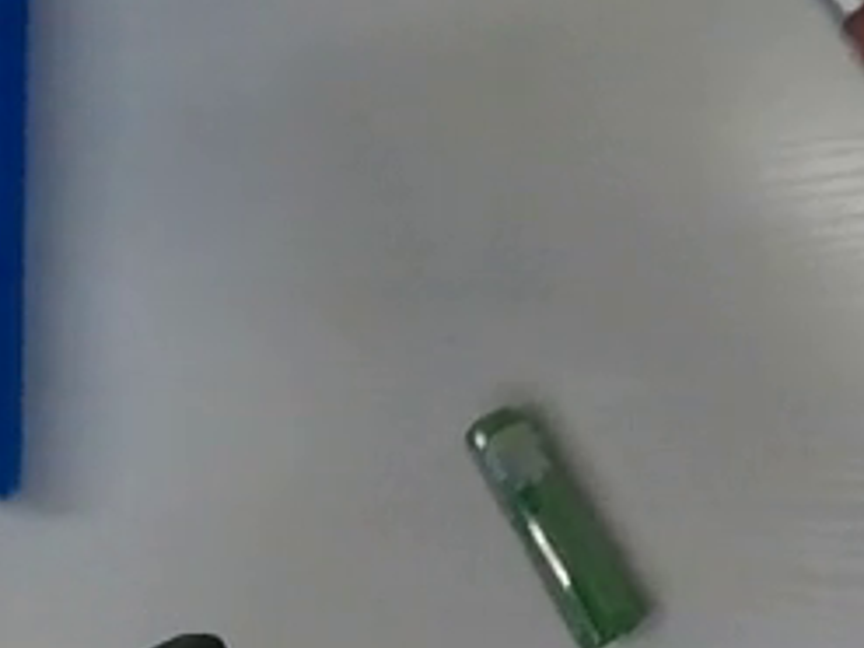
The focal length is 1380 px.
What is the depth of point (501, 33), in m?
0.353
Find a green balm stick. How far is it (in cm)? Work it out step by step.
Position in the image: (575, 555)
Edges: (494, 410), (620, 637)
Span in pixels = √((620 - 494)² + (637 - 410)²) = 260 px
Real span ≈ 6.8 cm
Distance = focal length × real span / span in pixels = 1380 × 6.8 / 260 = 36.1 cm
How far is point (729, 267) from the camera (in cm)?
33.2
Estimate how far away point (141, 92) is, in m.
0.429
